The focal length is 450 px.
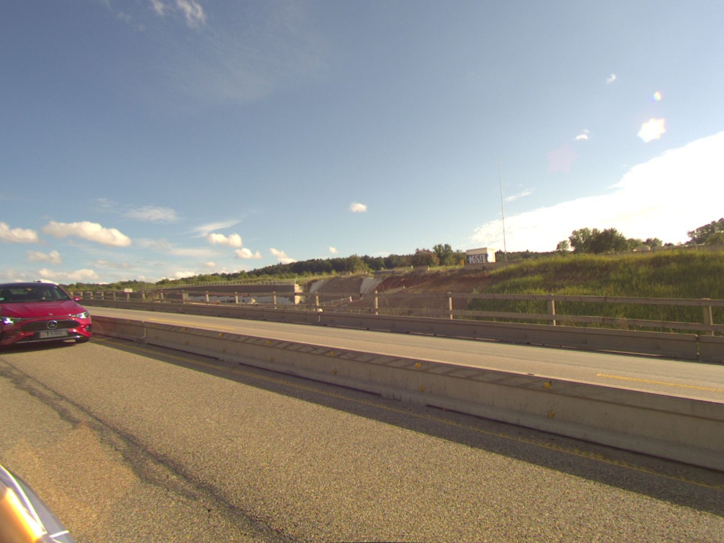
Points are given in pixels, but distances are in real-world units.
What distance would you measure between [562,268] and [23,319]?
49.5m

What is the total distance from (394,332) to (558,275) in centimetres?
3961

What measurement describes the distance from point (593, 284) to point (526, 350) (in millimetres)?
38508

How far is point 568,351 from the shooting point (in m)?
9.97

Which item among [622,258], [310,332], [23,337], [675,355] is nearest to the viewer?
[675,355]

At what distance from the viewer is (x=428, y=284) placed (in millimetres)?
64870

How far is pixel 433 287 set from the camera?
6295 centimetres

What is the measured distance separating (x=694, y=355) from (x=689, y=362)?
770 mm

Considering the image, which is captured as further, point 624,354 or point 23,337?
point 23,337

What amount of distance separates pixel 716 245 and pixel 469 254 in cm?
4080

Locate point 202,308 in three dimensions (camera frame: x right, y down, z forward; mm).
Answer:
(-8274, 1878, 23865)

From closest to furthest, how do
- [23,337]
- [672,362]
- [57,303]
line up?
1. [672,362]
2. [23,337]
3. [57,303]

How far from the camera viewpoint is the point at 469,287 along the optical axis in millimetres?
57301

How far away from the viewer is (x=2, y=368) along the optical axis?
8042 millimetres

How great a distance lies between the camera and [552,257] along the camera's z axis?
5216 cm

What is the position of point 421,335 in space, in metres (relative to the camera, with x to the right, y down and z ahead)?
(1.84, 1.90, 13.73)

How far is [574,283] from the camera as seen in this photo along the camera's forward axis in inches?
1797

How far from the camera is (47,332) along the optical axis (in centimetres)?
1090

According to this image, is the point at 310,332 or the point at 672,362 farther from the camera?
the point at 310,332

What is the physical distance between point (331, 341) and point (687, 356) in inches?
303

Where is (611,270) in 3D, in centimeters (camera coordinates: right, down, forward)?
(2513, -5, 4437)

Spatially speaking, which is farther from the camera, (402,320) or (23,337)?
(402,320)

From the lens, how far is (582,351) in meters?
10.1
